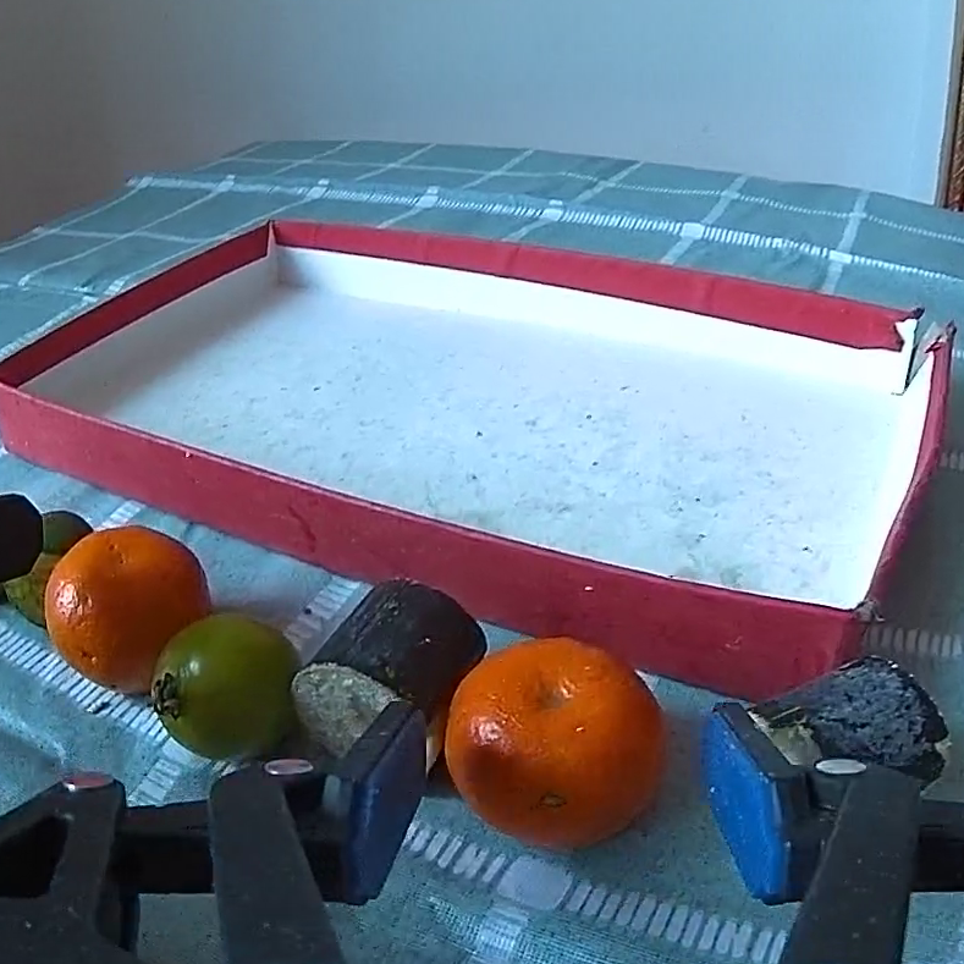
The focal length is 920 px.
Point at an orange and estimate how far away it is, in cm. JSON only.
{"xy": [549, 730], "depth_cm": 17.4}
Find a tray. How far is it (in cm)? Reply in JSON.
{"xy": [684, 471], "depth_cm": 30.7}
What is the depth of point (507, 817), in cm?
17.5
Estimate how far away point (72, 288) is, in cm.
46.7
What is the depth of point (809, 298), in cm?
35.5
